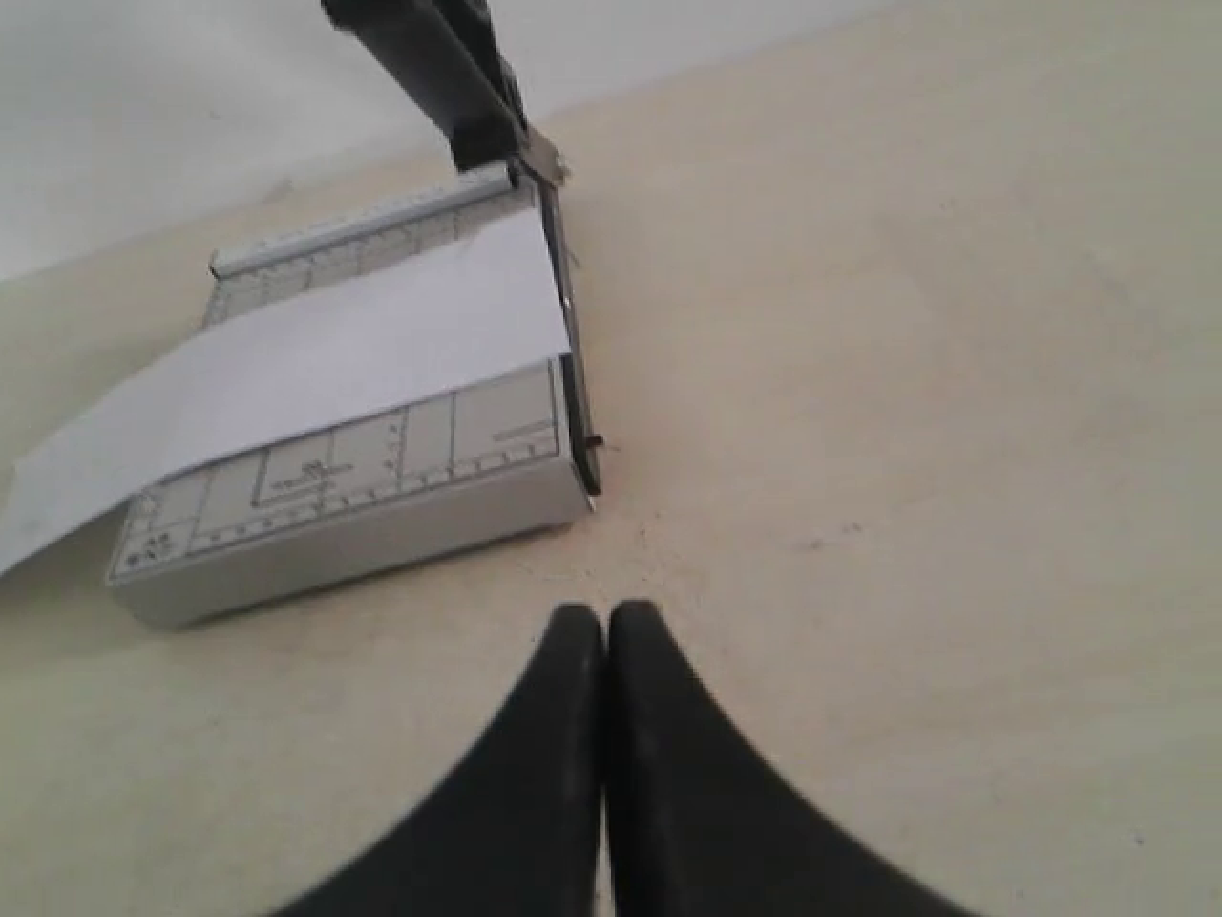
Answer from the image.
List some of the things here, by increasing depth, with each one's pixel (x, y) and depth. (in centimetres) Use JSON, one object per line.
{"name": "paper cutter", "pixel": [449, 472], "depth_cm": 33.8}
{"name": "white paper sheet", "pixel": [484, 306], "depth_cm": 40.8}

